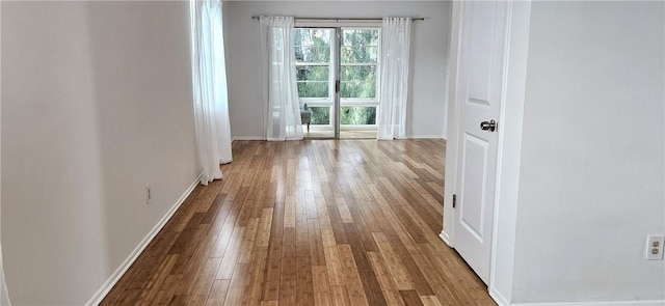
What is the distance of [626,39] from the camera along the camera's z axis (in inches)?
78.1

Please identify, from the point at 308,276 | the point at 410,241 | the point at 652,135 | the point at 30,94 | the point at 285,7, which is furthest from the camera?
the point at 285,7

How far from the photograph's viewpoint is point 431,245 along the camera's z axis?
3.03 m

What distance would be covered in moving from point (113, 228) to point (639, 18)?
8.97 feet

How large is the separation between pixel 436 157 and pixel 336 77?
2356mm

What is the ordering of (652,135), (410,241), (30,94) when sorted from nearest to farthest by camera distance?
(30,94)
(652,135)
(410,241)

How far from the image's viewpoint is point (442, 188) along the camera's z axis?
179 inches

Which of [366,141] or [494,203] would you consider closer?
[494,203]

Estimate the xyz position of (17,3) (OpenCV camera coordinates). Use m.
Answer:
(-1.11, -0.53, 1.61)

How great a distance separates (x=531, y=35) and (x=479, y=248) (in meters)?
1.18

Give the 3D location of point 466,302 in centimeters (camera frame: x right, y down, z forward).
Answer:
(66, 74, 228)

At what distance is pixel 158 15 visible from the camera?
3.39 m

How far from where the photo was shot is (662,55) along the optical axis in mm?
2004

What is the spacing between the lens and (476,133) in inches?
101

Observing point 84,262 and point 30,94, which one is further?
point 84,262

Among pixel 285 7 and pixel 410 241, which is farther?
pixel 285 7

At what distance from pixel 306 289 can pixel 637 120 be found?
177 centimetres

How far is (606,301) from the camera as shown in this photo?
2201 mm

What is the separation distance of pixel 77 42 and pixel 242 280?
144cm

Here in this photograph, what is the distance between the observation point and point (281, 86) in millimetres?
7477

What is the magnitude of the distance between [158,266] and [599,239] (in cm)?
234

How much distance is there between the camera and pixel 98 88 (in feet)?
7.50

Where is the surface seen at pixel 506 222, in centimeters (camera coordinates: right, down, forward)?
(83, 33, 219)
